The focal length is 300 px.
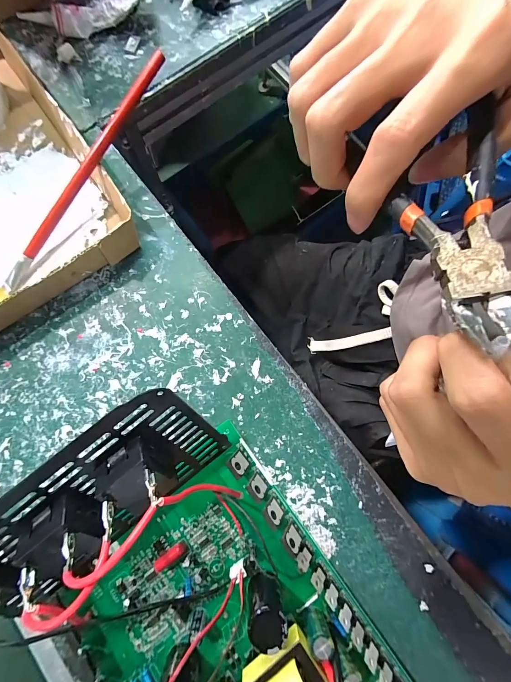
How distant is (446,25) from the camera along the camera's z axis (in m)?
0.10

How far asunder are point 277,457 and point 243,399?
0.06m

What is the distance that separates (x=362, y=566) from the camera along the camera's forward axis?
24.1cm

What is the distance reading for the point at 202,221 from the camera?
0.83 m

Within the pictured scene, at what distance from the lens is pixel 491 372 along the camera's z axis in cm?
10.3

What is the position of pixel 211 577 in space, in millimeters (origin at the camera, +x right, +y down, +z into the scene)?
(-34, 179, 231)

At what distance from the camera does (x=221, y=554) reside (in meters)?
0.23

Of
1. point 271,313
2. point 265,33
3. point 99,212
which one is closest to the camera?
point 99,212

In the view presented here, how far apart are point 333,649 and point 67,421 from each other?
25.1 cm

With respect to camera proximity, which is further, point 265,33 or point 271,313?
point 271,313

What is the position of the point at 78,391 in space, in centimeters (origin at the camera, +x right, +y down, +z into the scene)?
(-15.4, 4.3, 25.2)

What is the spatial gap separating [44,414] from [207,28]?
43.6 centimetres

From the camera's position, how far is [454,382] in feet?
0.35

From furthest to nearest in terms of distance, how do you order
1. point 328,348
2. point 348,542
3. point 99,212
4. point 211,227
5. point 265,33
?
point 211,227 → point 328,348 → point 265,33 → point 99,212 → point 348,542

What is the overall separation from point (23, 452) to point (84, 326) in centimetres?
11.4

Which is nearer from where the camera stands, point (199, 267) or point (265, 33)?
point (199, 267)

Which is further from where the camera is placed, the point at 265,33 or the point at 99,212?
the point at 265,33

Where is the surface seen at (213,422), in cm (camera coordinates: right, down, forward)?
(-3.6, 6.9, 25.4)

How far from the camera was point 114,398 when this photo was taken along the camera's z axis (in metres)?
0.25

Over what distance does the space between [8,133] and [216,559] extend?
0.45 metres

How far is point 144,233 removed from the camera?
0.916 feet

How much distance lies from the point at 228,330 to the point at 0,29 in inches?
17.21

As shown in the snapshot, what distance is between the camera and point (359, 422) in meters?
0.41
